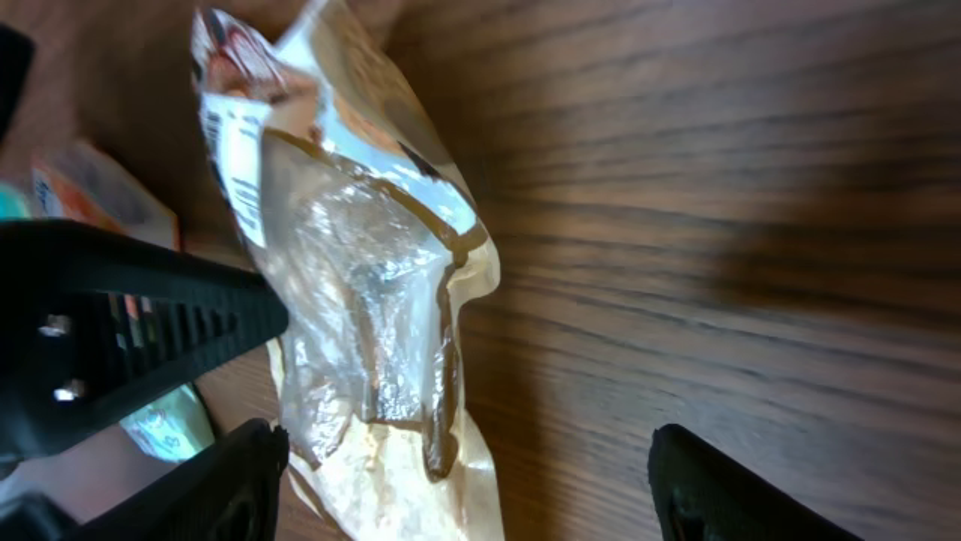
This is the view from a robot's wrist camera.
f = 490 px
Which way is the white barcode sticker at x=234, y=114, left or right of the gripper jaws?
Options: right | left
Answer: left
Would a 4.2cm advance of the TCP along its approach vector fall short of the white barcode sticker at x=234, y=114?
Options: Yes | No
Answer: Yes
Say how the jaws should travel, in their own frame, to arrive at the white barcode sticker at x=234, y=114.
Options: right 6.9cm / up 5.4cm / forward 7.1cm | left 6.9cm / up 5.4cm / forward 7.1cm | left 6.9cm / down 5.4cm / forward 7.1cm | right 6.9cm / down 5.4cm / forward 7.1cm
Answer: left 6.9cm / up 5.4cm / forward 7.1cm
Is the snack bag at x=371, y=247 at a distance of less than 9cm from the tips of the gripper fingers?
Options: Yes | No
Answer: Yes
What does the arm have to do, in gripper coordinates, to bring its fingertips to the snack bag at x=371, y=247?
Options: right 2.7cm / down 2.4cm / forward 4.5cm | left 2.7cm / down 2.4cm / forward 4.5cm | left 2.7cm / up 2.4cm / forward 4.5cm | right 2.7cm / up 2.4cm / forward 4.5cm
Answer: left 2.7cm / up 2.4cm / forward 4.5cm
